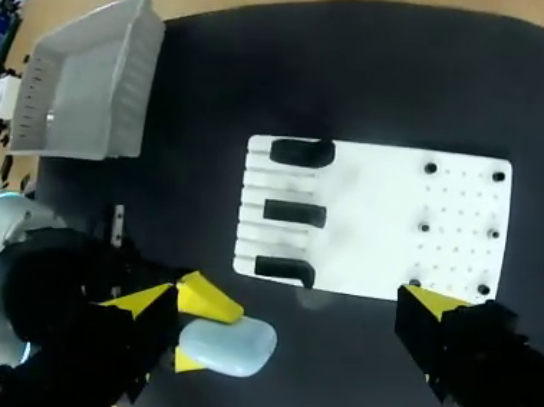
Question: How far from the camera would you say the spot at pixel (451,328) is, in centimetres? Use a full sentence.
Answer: The spot at pixel (451,328) appears at a camera distance of 6.3 cm.

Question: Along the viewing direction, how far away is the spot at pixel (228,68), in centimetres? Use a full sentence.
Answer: The range from the camera to the spot at pixel (228,68) is 35.5 cm.

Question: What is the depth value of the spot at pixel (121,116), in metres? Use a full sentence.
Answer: The spot at pixel (121,116) is at a depth of 0.344 m.

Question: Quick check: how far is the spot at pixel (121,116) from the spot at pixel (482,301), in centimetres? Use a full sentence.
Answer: The spot at pixel (121,116) and the spot at pixel (482,301) are 47.7 cm apart.

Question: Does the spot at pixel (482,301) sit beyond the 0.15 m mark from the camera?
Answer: yes

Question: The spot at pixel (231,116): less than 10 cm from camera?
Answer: no

